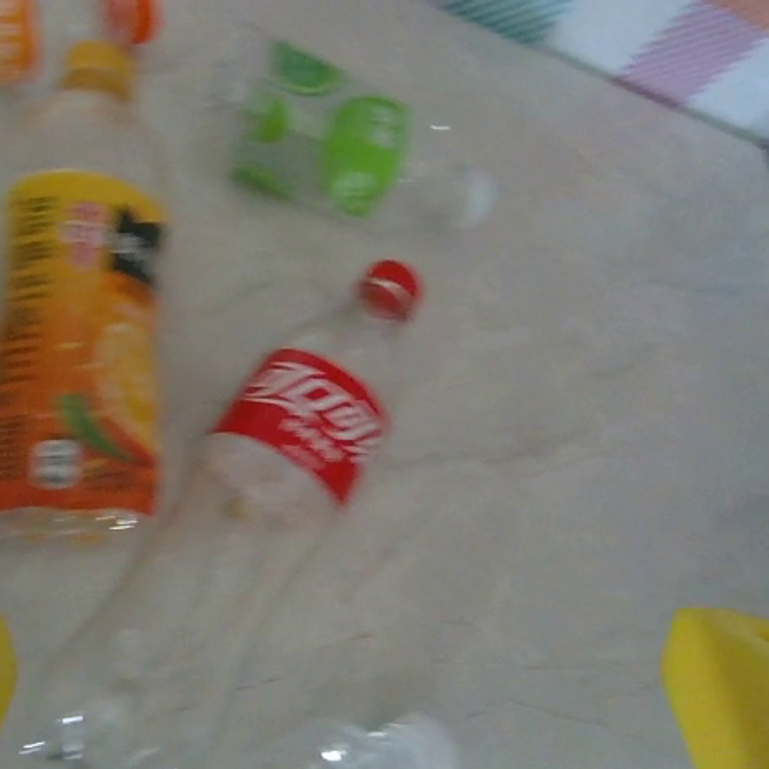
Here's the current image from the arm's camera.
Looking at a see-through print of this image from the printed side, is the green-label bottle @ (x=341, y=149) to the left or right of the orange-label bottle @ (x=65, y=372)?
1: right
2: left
1
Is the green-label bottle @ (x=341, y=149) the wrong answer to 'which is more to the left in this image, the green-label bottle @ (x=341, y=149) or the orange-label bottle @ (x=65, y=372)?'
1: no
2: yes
2
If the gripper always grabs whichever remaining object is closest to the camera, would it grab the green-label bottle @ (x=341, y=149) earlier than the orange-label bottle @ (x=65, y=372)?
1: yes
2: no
2
